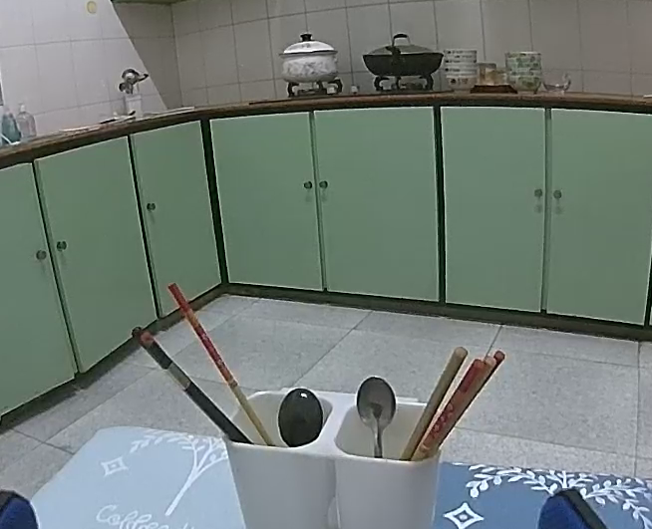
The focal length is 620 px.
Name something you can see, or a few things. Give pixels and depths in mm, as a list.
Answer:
- metal spoon (376, 409): 428 mm
- white two-compartment utensil holder (335, 509): 422 mm
- black spoon (300, 417): 447 mm

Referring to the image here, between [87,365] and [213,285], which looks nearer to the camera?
[87,365]

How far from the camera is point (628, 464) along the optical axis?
1.256 metres

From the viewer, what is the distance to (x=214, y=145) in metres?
2.374

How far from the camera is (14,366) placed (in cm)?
159.0

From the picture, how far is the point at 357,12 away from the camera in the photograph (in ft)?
8.179

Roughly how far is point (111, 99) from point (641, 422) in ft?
7.956

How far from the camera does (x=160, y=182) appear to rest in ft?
7.059

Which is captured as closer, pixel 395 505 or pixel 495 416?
pixel 395 505

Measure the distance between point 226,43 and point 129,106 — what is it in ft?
1.949

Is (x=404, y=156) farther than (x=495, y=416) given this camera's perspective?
Yes

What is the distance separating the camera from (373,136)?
2074mm

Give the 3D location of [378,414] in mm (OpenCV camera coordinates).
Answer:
(38, 107, 428)

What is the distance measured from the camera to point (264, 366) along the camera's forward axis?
1.906m

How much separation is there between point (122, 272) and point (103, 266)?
0.315 ft

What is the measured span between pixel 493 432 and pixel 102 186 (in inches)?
54.97

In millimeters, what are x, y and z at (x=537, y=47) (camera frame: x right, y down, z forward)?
(835, -868, 2208)

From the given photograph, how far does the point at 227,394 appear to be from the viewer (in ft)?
5.704
